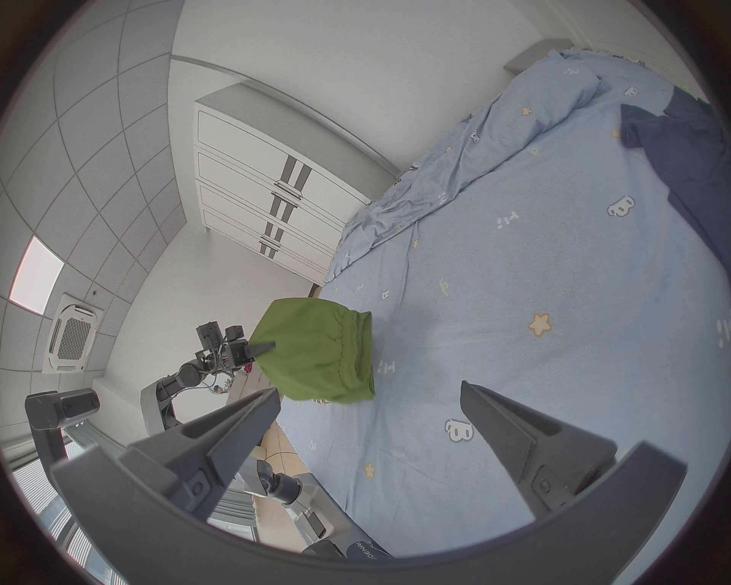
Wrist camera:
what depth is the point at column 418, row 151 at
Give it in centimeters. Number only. 132.4
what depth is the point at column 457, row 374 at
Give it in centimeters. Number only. 30.5
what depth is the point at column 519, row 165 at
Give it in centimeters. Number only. 35.5
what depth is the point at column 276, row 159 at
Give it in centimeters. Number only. 113.2
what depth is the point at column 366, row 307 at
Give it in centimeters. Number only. 70.6
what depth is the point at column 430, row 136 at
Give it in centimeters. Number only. 119.7
